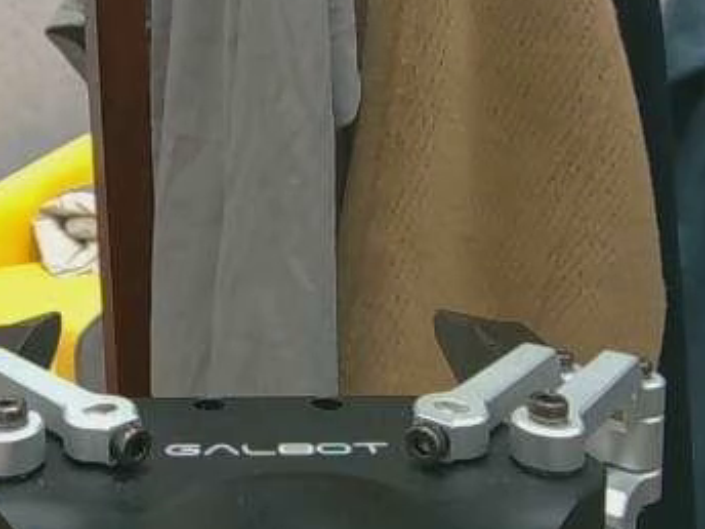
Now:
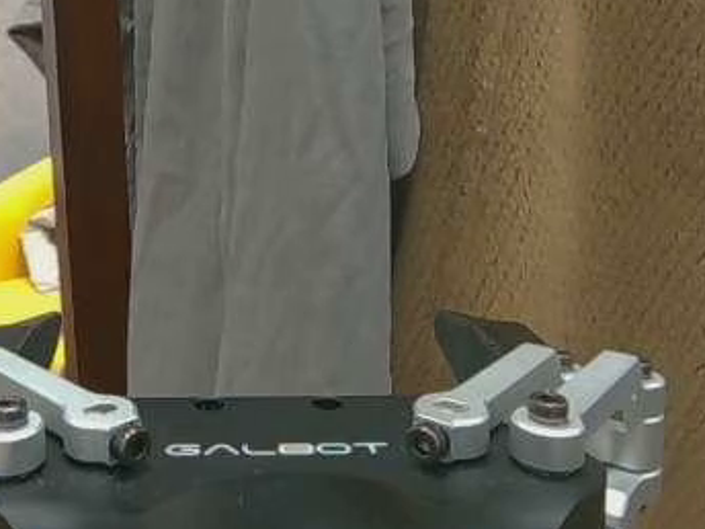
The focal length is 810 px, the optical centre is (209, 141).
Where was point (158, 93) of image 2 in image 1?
[175, 73]
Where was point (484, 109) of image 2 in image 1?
[404, 79]
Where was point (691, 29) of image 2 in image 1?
[541, 23]
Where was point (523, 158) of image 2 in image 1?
[428, 110]
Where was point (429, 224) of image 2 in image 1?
[366, 156]
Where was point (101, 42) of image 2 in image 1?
[128, 35]
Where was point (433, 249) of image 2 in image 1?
[368, 173]
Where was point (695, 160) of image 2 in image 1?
[545, 112]
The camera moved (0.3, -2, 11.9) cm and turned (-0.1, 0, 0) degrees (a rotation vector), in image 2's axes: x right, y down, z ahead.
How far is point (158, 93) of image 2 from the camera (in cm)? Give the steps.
Match in image 1: (175, 73)
Lens distortion: small
Corrected for the turn = (175, 73) rotated by (0.1, 0, 0) degrees = (175, 72)
Parallax in y = 72 - 93 = -21 px
Pixels from centre = 72 - 141 = -69 px
Depth = (focal length * move down - pixels from centre * move ahead) / parallax = (810 * (-2) - (-69) * 11.9) / (-21) = (-1620 - (-821.1)) / (-21) = -798.9 / (-21) = 38.0 cm
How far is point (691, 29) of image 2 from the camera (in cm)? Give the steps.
Match in image 1: (541, 23)
Lens distortion: small
Corrected for the turn = (541, 23) rotated by (0.1, 0, 0) degrees = (541, 22)
Parallax in x = 541 - 691 = -150 px
Pixels from centre = 541 - 209 = 332 px
Depth = (focal length * move right - pixels from centre * move ahead) / parallax = (810 * 0.3 - 332 * 11.9) / (-150) = (243 - 3950.8) / (-150) = -3707.8 / (-150) = 24.7 cm
